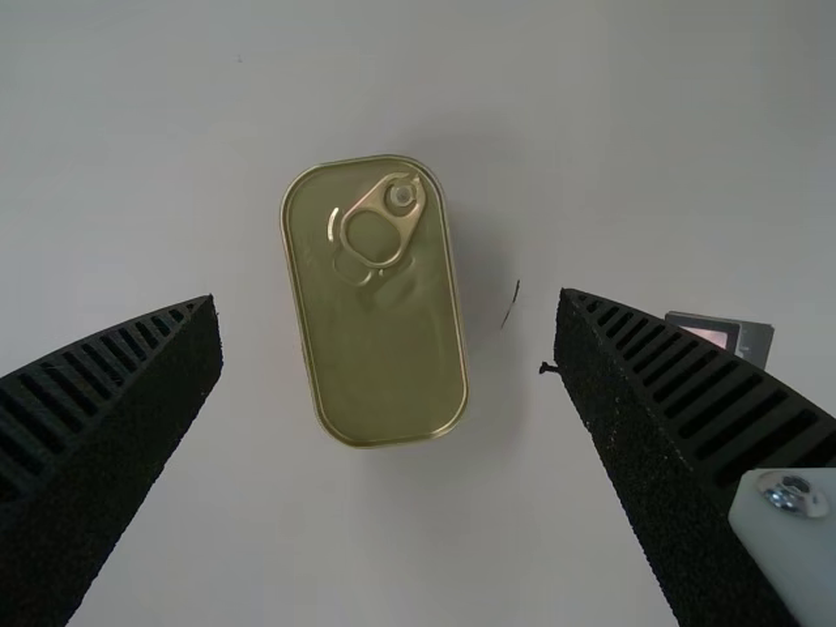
Test: the can width greater than 2.5 centimetres? Yes or no?
Answer:
Yes
length the can please
Answer:
10.2 centimetres
